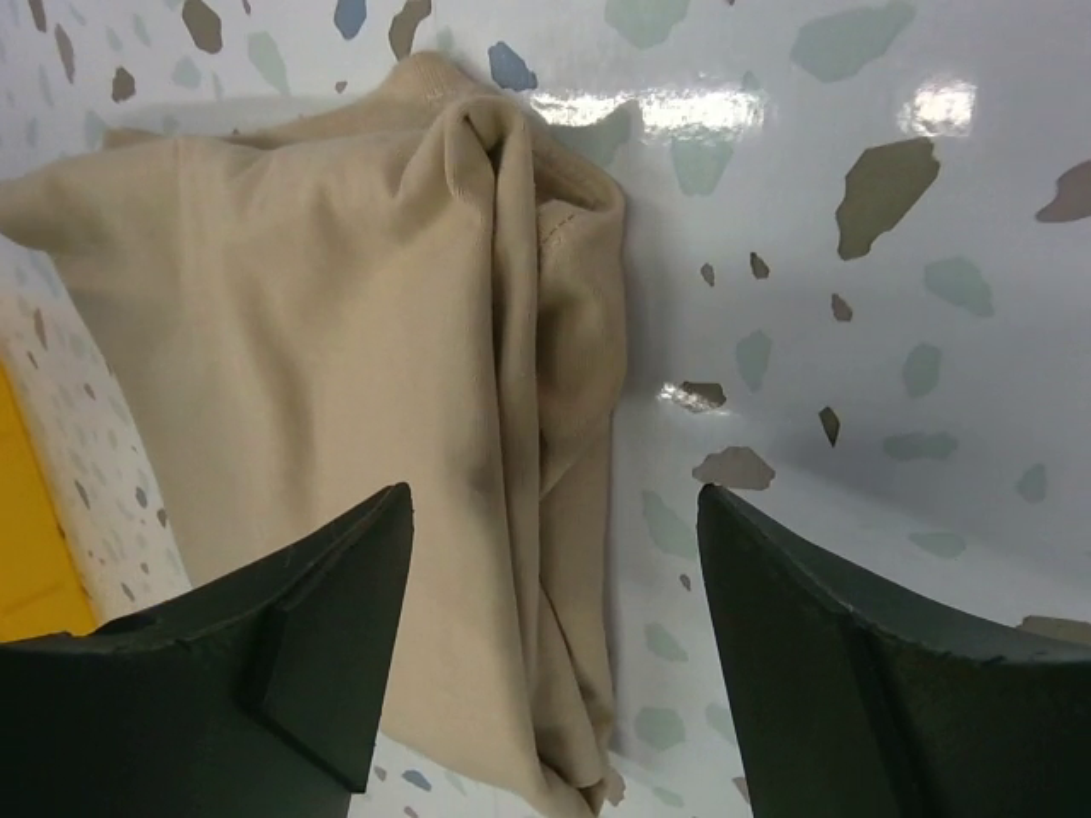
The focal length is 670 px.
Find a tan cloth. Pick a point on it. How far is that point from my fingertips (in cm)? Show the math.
Where the fingertips would meet: pixel (552, 500), depth ≈ 14.9 cm
Tan cloth: pixel (338, 305), depth ≈ 19.4 cm
Ahead = object depth − fingertip depth = 19.4 − 14.9 = 4.5 cm
Right of the fingertips ≈ -6.3 cm
Down from the fingertips ≈ -5.1 cm
Distance = √(ahead² + right² + down²) = √(4.5² + (-6.3)² + (-5.1)²) = 9.3 cm
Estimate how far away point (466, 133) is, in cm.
14.3
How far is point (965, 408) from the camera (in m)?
0.14
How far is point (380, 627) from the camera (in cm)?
12.2
